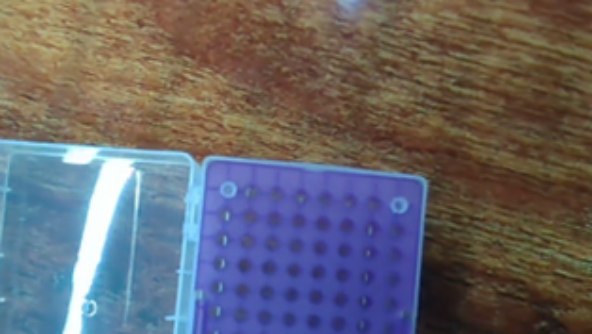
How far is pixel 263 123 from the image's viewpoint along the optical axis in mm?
358

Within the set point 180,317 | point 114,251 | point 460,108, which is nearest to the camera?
point 180,317

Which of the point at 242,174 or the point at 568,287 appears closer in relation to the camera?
the point at 242,174

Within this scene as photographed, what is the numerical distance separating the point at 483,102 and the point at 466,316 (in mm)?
89

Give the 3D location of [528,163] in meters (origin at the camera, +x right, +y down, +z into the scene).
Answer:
(0.096, -0.001, 0.366)

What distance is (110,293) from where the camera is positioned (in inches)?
13.45

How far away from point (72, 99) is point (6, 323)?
0.10 metres

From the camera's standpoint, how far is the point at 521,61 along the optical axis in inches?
14.61

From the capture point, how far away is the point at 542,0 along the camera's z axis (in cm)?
37.5

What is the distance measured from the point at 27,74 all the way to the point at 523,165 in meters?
0.21

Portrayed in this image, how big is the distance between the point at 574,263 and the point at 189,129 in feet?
0.55

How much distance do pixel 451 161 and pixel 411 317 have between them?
0.08 meters

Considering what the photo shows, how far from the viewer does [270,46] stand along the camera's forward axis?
0.36 meters

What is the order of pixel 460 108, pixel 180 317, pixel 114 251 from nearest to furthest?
pixel 180 317, pixel 114 251, pixel 460 108

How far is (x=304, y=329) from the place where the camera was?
304mm

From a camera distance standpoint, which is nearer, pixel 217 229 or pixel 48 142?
pixel 217 229

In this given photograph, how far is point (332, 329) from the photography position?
0.30 meters

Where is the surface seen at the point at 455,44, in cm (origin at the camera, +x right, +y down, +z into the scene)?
(6.6, -5.1, 37.0)

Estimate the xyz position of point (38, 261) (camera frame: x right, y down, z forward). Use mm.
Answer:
(-105, 38, 340)

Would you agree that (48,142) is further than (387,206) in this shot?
Yes

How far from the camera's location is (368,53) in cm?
36.6

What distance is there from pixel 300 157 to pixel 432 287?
77 millimetres

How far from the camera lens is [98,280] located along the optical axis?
34.1cm
